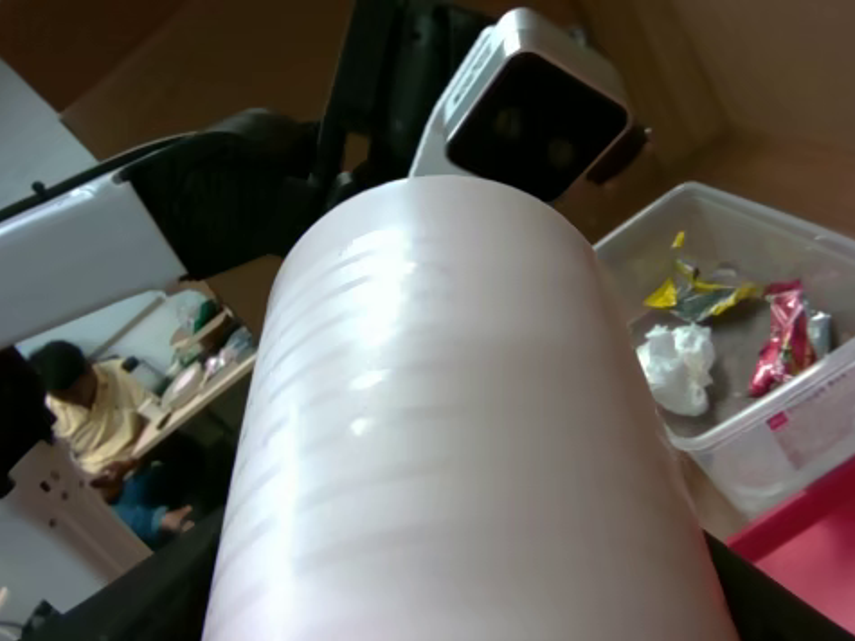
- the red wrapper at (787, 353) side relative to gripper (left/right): right
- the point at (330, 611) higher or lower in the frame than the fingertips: lower
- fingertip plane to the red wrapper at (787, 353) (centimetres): 32.6
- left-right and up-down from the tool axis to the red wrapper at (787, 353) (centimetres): right: 25.9, down: 13.6
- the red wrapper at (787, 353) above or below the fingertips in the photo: above
